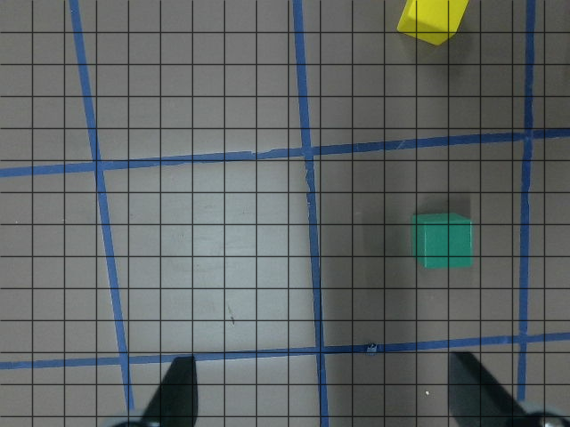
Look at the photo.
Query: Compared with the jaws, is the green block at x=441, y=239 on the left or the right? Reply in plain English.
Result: Right, judging by the image.
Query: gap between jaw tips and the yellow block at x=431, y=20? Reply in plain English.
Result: 35.5 centimetres, roughly.
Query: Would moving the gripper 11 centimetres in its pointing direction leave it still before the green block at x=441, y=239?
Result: yep
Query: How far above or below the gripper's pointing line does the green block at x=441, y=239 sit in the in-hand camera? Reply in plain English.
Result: Around 0.4 centimetres up, I think.
